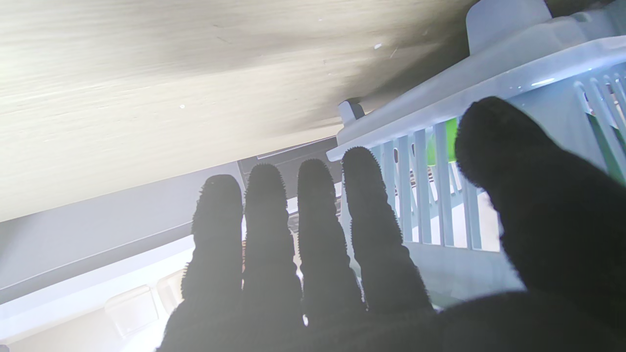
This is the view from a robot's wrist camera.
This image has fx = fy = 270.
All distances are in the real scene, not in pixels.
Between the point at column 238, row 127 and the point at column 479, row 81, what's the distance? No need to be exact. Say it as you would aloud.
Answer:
Two hundred thirty-one millimetres.
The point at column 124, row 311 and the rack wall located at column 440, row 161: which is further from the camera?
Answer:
The point at column 124, row 311.
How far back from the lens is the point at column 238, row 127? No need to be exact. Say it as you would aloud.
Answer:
Three hundred one millimetres.
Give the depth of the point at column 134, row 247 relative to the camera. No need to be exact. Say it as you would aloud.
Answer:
Four hundred ninety-five millimetres.
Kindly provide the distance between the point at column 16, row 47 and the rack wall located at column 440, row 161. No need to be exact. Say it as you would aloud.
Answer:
Two hundred thirty-four millimetres.
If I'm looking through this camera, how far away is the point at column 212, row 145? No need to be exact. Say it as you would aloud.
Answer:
Three hundred fifty-two millimetres.
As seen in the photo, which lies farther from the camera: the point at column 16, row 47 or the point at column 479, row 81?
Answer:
The point at column 479, row 81.
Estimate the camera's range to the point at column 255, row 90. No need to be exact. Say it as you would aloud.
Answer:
Two hundred fourteen millimetres.
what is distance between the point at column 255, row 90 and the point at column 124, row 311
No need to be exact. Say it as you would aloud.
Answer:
Five hundred twenty-two millimetres.
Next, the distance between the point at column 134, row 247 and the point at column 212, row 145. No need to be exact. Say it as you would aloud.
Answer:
Three hundred three millimetres.
